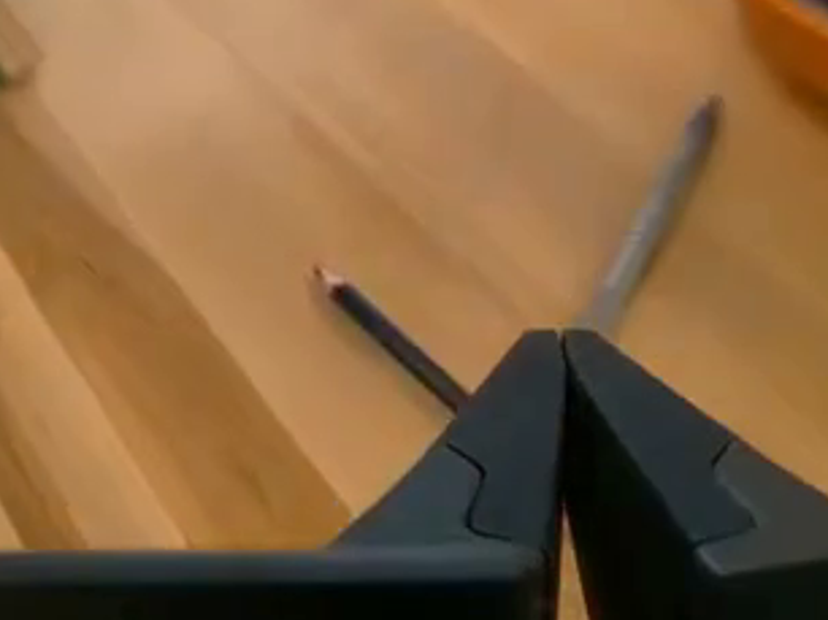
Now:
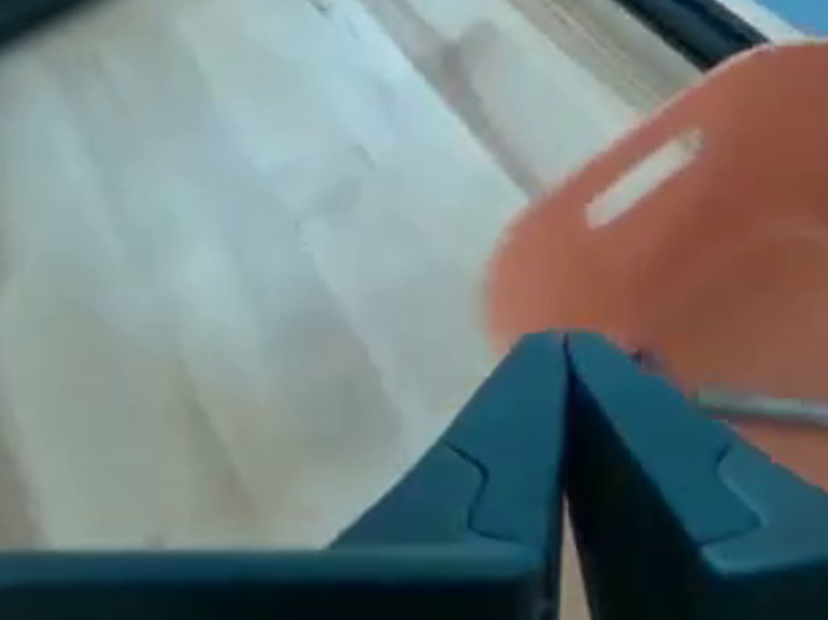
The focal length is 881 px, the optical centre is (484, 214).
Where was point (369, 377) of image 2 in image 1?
[504, 67]
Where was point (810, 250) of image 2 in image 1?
out of view
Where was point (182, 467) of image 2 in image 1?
[319, 199]
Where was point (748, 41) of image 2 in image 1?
out of view
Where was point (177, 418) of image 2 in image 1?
[296, 154]
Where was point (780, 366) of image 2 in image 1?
out of view
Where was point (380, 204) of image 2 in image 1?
out of view
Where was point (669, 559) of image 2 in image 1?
on the gripper
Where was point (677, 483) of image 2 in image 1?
on the gripper
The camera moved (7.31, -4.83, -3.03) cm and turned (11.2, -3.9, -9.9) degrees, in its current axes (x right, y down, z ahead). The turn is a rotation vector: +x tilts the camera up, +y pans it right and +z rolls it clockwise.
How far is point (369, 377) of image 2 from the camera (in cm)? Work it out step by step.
Same point in image 1: (504, 67)
Lens distortion: small
Without the rotation = (504, 67) rotated by (-11.2, 3.9, 9.9) degrees = (573, 250)
Disparity in x = 573 - 369 = 204 px
Pixels from centre = 573 - 484 = 89 px
Depth = (focal length * move right - pixels from centre * move ahead) / disparity = (881 * 7.31 - 89 * (-3.03)) / 204 = (6440.11 - (-269.67)) / 204 = 6709.78 / 204 = 32.9 cm
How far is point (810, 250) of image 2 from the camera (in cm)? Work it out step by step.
Same point in image 1: out of view, so can't triangulate
Estimated depth: about 31.4 cm
